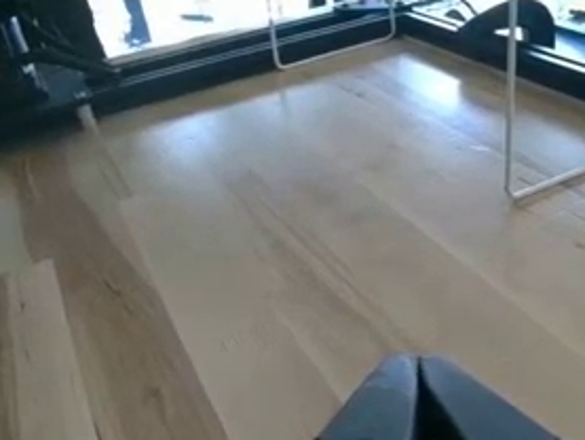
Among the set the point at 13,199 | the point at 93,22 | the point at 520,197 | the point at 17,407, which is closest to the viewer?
the point at 17,407

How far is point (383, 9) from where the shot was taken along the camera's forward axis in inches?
27.07

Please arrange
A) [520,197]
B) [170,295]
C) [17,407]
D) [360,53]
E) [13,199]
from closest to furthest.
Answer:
[17,407] → [170,295] → [520,197] → [13,199] → [360,53]

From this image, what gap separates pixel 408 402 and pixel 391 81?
51.2 cm

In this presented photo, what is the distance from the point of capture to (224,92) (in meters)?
0.607

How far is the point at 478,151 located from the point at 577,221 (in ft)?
0.341

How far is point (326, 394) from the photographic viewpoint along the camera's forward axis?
26.3 cm

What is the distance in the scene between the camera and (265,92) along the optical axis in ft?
1.942

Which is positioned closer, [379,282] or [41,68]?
[379,282]

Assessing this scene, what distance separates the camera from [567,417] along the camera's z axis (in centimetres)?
23.1

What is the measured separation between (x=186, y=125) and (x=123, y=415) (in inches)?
12.34

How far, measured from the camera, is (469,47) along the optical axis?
0.588 m

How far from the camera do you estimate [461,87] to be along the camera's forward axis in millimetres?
532

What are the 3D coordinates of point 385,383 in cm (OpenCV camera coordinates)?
(1.3, 2.2, 9.1)

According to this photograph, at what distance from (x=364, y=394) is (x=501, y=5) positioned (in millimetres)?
559

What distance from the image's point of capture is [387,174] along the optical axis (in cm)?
42.1

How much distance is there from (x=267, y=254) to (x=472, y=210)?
0.114m

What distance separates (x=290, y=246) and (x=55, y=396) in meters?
0.137

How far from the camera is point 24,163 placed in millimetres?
532

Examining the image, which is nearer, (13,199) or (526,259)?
(526,259)

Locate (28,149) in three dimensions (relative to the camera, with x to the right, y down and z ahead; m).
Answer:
(-0.204, -0.054, 0.557)

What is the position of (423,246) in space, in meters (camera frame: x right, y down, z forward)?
(0.067, 0.014, 0.345)

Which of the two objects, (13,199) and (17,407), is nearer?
(17,407)
